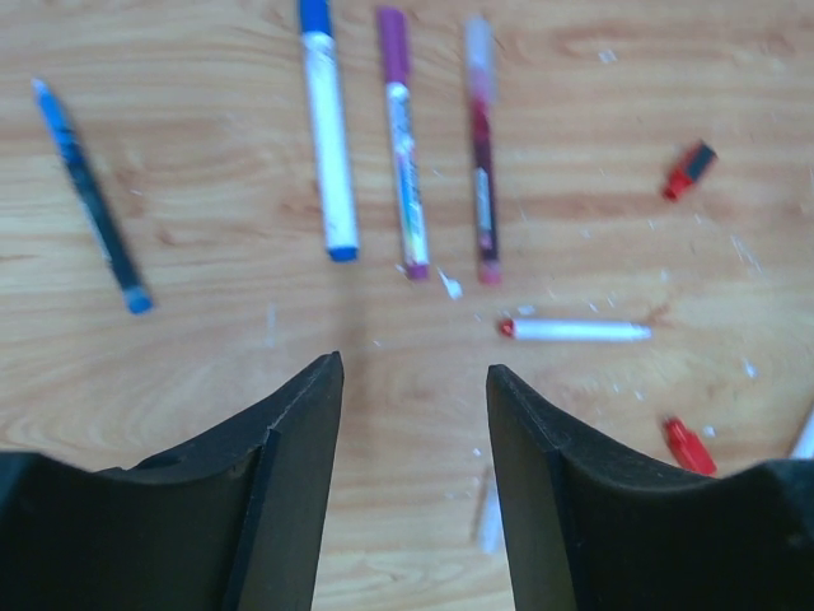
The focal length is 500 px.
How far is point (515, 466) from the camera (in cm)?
10.2
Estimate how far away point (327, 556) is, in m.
0.244
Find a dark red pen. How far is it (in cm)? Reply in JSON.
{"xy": [478, 31], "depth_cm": 26.6}
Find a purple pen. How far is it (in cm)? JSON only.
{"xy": [405, 155], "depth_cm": 25.1}
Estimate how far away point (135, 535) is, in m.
0.048
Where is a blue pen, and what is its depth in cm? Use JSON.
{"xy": [99, 219], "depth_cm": 23.3}
